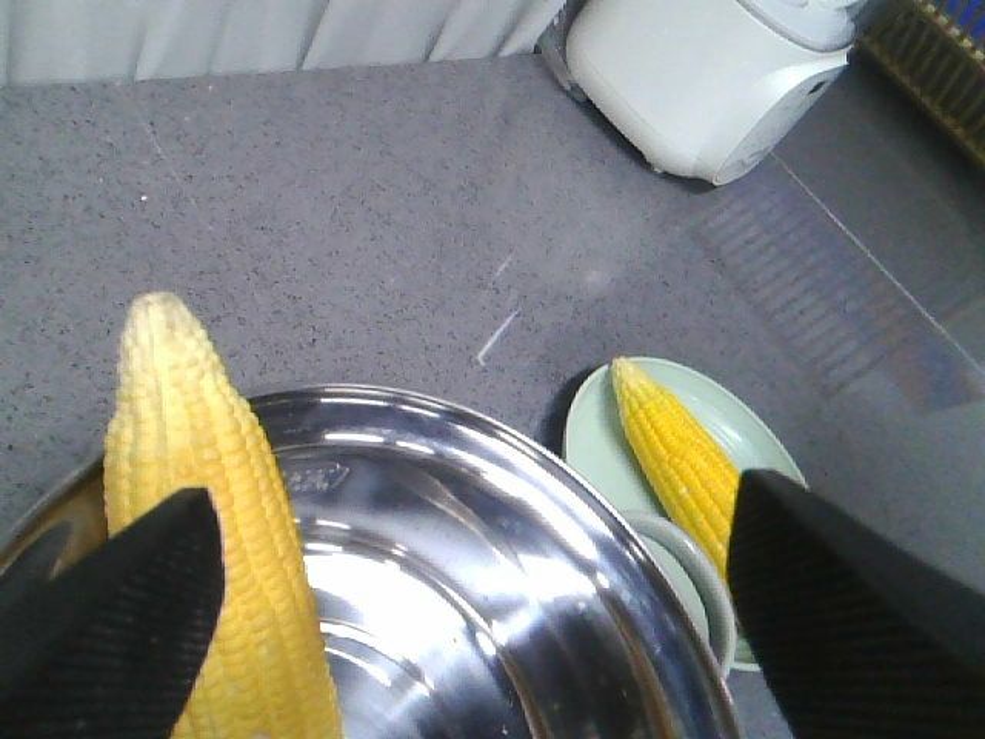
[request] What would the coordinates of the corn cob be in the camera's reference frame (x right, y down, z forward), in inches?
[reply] (4.9, 3.0, 17.6)
